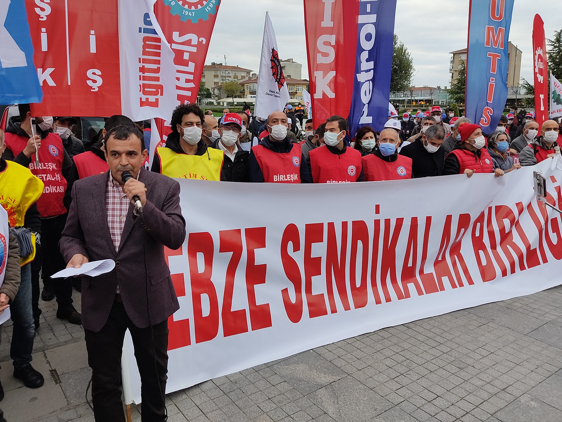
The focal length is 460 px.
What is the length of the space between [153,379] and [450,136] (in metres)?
6.62

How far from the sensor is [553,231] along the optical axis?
5840mm

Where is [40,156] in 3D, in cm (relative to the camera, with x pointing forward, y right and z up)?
(456, -238, 54)

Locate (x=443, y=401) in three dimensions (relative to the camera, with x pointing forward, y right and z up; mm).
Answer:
(3283, 1164, -1361)

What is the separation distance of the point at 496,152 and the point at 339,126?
3.06 metres

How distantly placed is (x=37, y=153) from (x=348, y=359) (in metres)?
3.14

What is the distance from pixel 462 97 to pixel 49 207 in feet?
132

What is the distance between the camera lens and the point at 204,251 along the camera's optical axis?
3.63 meters

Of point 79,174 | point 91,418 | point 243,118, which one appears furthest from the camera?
point 243,118

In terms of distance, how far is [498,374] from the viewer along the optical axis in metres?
3.64

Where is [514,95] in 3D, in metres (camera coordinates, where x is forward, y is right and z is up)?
(47.20, 24.00, 11.88)

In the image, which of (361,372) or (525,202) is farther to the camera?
(525,202)

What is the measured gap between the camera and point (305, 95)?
1383cm

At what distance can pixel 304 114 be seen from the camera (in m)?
18.8

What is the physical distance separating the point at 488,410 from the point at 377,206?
6.72 feet

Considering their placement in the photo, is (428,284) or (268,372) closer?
(268,372)

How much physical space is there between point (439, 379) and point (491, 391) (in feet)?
1.22

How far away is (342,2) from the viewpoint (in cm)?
495

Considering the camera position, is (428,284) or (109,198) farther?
(428,284)

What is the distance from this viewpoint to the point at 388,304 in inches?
180

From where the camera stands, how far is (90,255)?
2472 mm

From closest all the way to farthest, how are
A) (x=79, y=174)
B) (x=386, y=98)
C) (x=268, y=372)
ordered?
(x=268, y=372), (x=79, y=174), (x=386, y=98)

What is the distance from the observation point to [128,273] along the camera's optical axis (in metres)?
2.43
